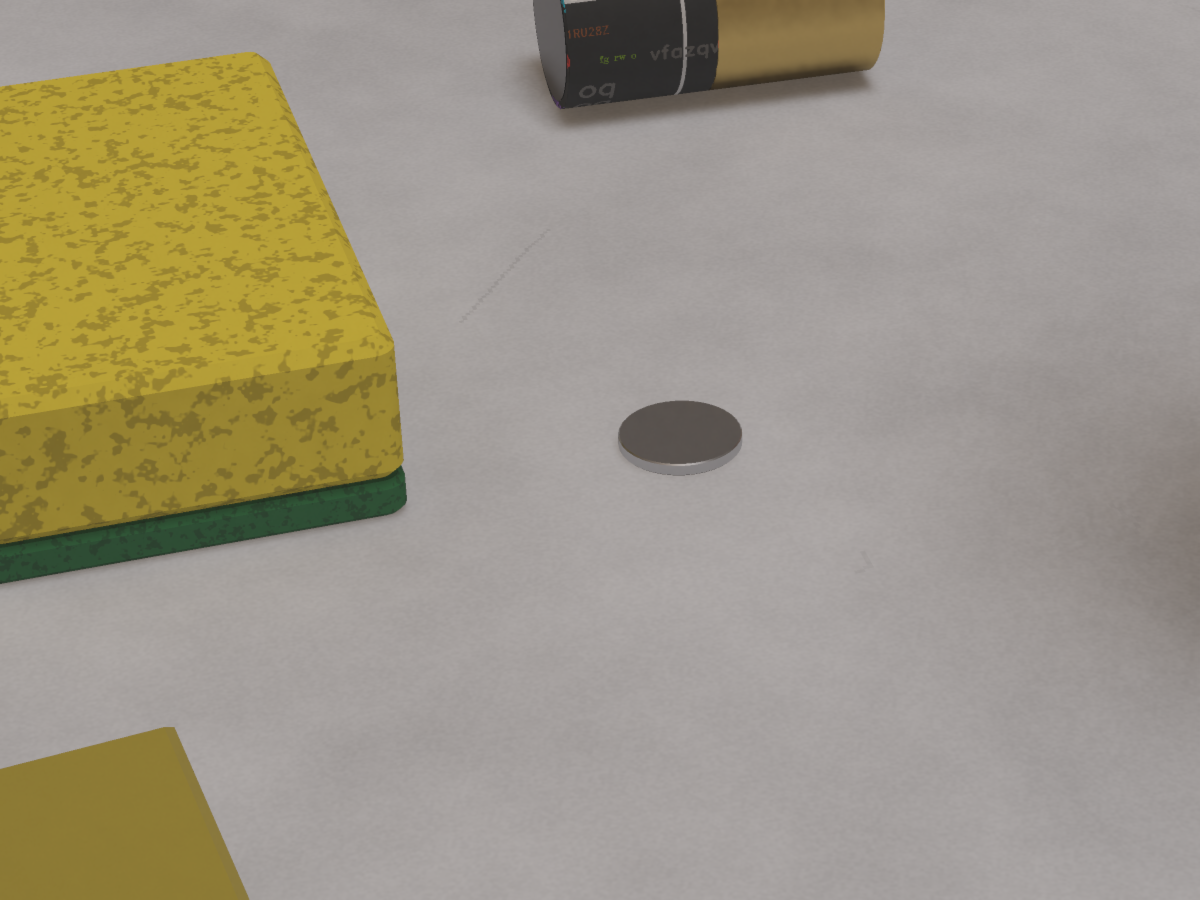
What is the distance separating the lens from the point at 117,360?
38.9cm

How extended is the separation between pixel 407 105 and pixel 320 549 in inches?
6.00

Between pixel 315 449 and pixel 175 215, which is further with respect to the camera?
pixel 175 215

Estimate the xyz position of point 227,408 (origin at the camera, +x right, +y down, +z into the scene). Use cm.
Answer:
(-5.2, -0.6, 38.9)

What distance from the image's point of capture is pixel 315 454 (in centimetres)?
39.7

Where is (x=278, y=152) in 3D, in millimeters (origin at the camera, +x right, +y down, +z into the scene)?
(-52, -48, 445)

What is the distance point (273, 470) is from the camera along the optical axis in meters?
0.396

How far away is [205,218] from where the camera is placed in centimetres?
42.6

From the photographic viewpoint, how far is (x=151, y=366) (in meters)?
0.387

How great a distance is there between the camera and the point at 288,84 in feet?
1.769

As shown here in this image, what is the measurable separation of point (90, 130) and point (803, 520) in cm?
14.0

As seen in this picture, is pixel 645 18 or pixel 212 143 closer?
pixel 212 143

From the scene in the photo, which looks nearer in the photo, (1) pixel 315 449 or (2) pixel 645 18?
(1) pixel 315 449

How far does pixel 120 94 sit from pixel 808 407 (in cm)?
13.1

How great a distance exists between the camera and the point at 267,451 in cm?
39.5

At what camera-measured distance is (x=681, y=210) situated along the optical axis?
0.488m

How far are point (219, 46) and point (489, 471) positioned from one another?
0.571ft
